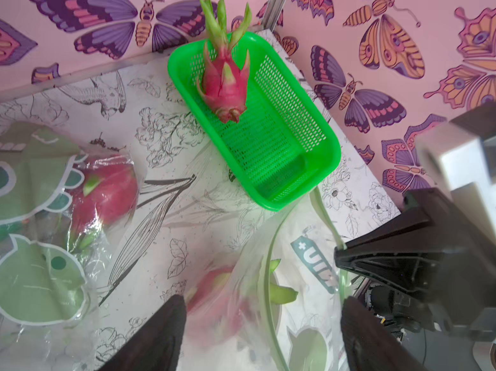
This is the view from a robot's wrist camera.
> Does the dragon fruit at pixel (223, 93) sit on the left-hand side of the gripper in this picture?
yep
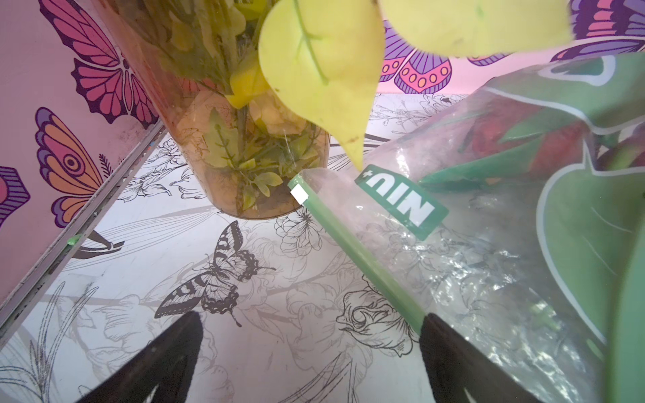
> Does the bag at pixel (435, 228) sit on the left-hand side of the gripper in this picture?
nope
